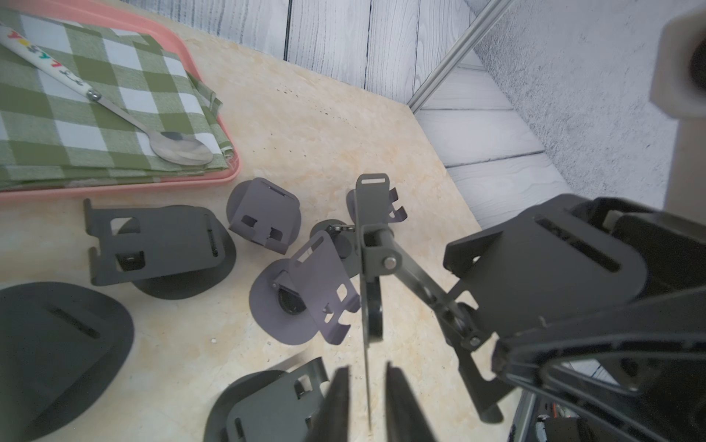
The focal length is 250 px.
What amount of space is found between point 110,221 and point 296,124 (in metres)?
0.277

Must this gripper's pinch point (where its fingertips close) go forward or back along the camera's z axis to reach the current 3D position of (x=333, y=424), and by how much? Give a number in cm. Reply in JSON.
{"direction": "back", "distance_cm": 3.1}

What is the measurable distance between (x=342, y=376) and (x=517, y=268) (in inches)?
3.38

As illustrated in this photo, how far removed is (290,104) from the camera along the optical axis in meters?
0.409

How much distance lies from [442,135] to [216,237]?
71.0 cm

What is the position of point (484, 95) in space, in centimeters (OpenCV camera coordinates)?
(33.4, -35.2, 67.1)

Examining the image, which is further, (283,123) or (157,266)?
(283,123)

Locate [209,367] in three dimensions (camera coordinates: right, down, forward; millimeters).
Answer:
(-119, 97, 193)

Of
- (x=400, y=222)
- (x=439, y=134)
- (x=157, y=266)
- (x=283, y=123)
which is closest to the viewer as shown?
(x=157, y=266)

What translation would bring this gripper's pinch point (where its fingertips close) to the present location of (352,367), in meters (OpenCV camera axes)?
(-0.010, 0.085, 0.175)

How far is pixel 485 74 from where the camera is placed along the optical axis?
2.176 feet

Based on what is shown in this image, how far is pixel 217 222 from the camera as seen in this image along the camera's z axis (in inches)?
9.56

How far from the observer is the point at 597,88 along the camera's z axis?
53.0 centimetres

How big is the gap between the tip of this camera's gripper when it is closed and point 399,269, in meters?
0.040

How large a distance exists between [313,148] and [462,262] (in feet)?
1.082

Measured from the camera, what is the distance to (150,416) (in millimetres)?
163

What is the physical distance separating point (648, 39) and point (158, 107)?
2.688ft

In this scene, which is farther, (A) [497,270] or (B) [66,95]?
(B) [66,95]

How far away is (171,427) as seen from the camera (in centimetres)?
16.7

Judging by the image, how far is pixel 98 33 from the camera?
0.774 feet

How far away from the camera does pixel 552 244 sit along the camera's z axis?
0.349 feet

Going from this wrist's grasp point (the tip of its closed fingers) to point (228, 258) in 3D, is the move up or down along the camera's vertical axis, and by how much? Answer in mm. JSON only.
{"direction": "up", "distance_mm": 29}

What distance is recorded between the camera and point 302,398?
21.0cm

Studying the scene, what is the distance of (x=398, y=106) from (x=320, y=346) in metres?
0.680

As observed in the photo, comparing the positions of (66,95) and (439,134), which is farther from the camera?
(439,134)

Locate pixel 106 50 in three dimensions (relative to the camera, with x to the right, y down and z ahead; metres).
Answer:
(-0.242, -0.163, 0.235)

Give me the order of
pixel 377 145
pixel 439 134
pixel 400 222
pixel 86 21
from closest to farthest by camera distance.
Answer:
pixel 86 21 < pixel 400 222 < pixel 377 145 < pixel 439 134
